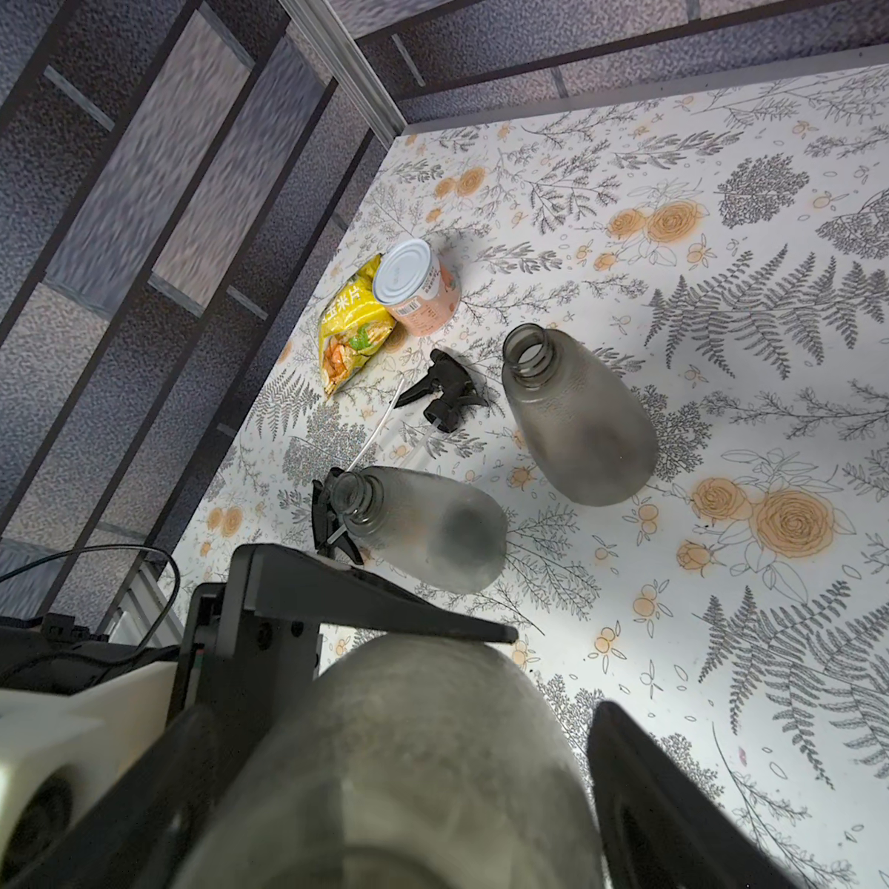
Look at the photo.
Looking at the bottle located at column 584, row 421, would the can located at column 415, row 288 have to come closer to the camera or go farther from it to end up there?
closer

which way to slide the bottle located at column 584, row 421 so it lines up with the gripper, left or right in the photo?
left

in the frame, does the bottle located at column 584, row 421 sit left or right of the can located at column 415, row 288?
right

